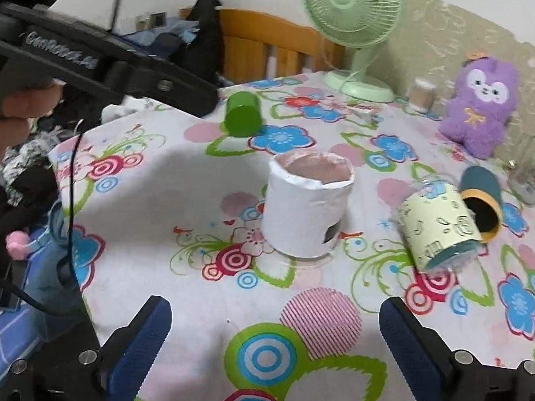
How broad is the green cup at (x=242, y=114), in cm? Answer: 4.7 cm
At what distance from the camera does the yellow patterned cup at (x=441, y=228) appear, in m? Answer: 0.191 m
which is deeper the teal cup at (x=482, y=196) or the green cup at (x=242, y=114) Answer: the green cup
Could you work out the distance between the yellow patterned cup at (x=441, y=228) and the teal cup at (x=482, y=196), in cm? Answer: 10.2 cm
